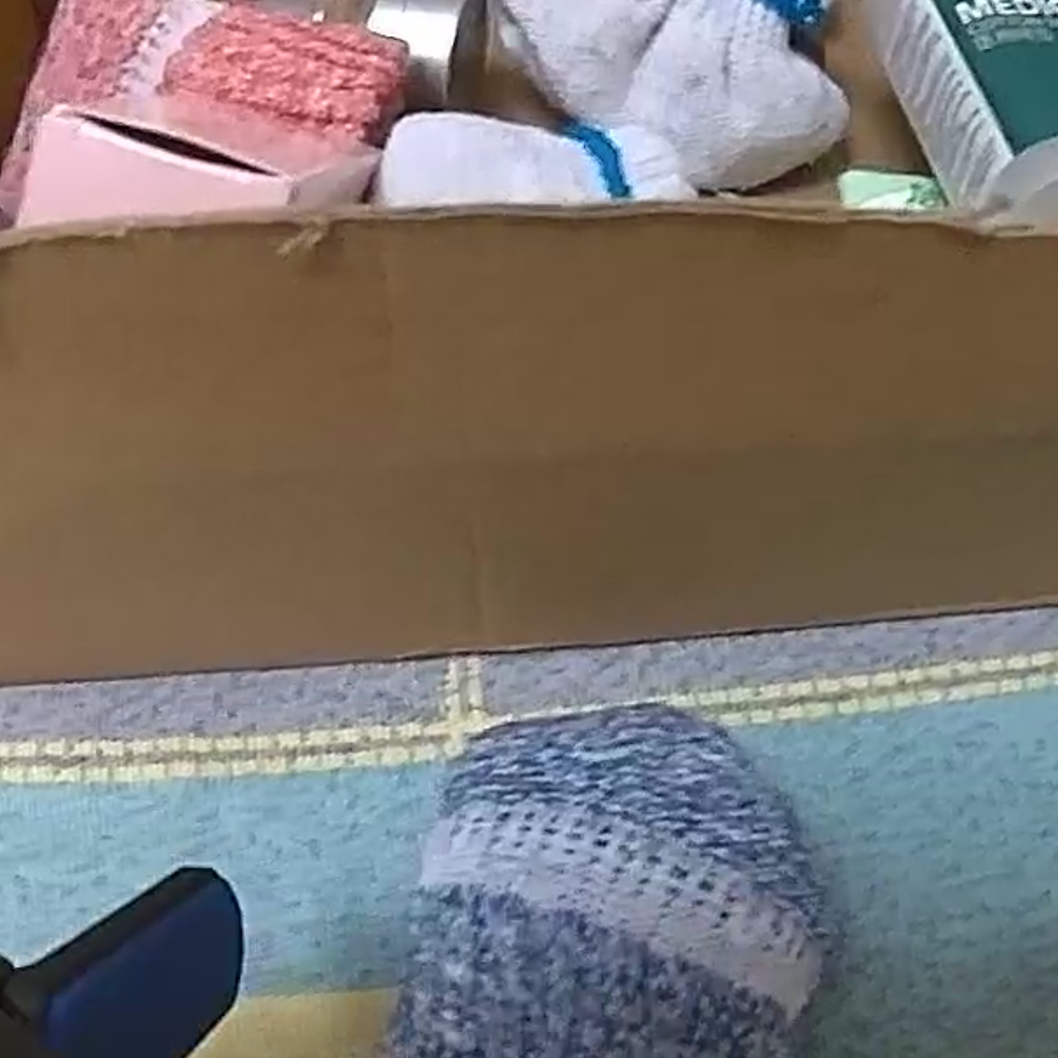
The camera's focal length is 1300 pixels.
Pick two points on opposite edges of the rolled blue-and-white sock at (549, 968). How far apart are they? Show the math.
Physical size ~ 5.3 cm
Edges: (412, 930), (796, 1037)
Size in the image = sqrt((796 - 412)**2 + (1037 - 930)**2) = 399 px
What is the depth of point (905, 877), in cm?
20.7
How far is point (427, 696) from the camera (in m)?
0.218
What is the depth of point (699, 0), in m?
0.260
